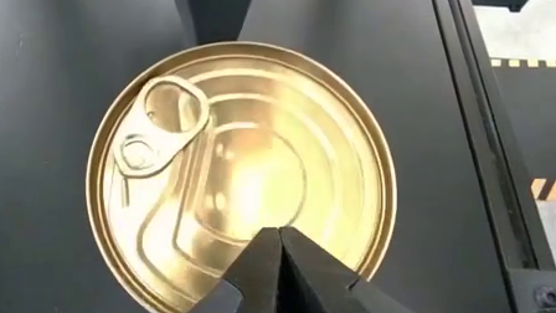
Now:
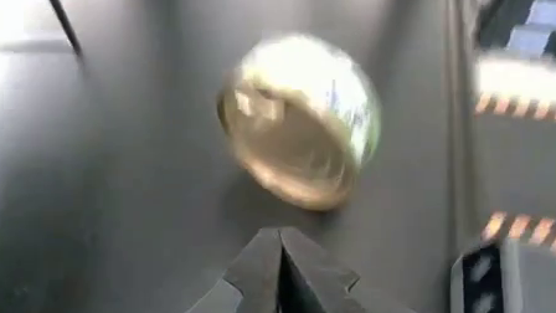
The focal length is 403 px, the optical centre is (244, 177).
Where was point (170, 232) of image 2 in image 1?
out of view
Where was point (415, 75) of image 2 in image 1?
[424, 20]
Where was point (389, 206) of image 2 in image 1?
[430, 241]
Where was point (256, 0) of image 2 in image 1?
out of view
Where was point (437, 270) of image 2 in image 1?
out of view
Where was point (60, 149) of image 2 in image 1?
out of view
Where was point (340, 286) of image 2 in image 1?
on the gripper
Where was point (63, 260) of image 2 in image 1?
out of view
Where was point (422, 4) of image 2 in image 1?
out of view
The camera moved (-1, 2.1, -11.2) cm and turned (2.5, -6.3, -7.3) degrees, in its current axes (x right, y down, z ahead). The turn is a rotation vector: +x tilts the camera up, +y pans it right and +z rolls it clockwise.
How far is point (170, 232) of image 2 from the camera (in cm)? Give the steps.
Same point in image 1: out of view, so can't triangulate
Depth ≈ 24.2 cm
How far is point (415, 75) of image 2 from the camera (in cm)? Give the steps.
Same point in image 1: (424, 20)
Lens distortion: small
Without the rotation = (424, 20) rotated by (-2.5, 6.3, 7.3) degrees = (495, 59)
Shift in x = 495 - 415 = 80 px
Pixels from centre = 495 - 244 = 251 px
Depth = (focal length · move right - pixels from centre · move ahead) / shift = (403 · (-1) - 251 · (-11.2)) / 80 = (-403 - (-2811.2)) / 80 = 2408.2 / 80 = 30.1 cm
